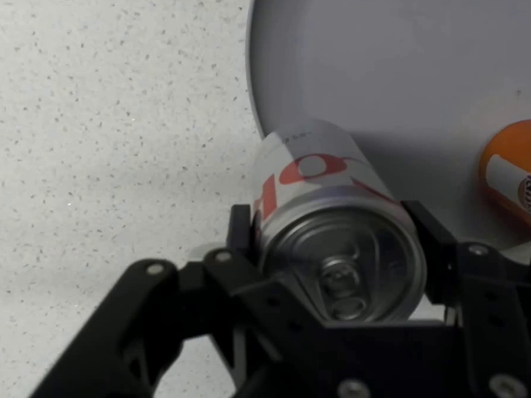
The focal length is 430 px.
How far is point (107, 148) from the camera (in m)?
0.279
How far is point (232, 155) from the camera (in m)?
0.280
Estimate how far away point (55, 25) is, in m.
0.254
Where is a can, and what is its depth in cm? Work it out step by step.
Position in the image: (338, 245)
Edge pixels: (253, 226), (409, 215)
Apparent span = sqrt((409 - 253)^2 + (226 - 215)^2) = 156 px
True span ≈ 5.1 cm
Depth = focal length * true span / apparent span = 430 * 5.1 / 156 = 14.1 cm
